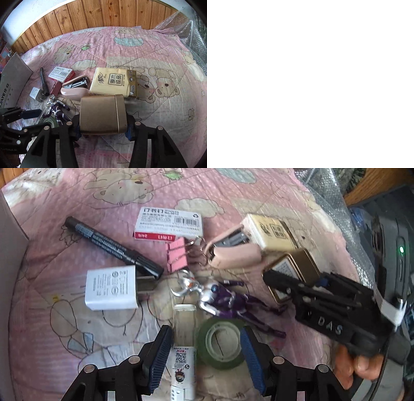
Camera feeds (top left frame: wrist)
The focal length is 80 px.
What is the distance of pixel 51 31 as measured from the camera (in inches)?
13.87

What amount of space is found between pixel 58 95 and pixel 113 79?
4.79 inches

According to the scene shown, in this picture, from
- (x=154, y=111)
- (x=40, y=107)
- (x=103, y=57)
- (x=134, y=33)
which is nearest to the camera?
(x=154, y=111)

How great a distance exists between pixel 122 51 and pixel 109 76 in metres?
0.119

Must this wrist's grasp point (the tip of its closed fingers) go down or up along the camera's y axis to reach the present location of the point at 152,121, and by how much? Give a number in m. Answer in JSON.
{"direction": "down", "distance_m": 0.020}

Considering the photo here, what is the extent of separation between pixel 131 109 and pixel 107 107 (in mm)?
58

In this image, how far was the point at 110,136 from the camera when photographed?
10.5cm

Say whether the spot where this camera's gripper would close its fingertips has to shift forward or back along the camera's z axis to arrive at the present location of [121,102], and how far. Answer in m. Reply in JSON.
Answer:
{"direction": "back", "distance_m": 0.041}

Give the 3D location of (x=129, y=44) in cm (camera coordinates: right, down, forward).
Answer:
(8.6, -14.5, 22.7)

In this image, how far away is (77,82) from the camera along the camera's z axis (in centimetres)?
14.3

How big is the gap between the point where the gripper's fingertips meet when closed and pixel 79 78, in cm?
7.1

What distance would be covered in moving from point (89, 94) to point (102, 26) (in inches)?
16.80

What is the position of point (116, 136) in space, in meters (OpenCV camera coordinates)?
(0.020, 0.075, 0.104)

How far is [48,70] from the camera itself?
209 millimetres

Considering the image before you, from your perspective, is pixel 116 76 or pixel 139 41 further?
pixel 139 41

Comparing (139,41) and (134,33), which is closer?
(139,41)

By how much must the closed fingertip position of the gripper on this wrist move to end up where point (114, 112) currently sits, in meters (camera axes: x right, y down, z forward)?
(0.010, -0.009, -0.047)

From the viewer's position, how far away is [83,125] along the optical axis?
0.077m

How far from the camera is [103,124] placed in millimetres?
76

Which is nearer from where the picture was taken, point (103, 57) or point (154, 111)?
point (154, 111)

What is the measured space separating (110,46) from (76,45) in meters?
0.137

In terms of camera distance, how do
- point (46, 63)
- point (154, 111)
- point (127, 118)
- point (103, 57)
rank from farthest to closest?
1. point (46, 63)
2. point (103, 57)
3. point (154, 111)
4. point (127, 118)

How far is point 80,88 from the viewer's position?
12.9 cm

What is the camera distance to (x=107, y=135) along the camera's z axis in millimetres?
106

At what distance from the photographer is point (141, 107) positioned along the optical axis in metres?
0.122

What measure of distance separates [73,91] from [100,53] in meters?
0.137

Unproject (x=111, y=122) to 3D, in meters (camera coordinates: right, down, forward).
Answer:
(0.009, 0.036, 0.077)
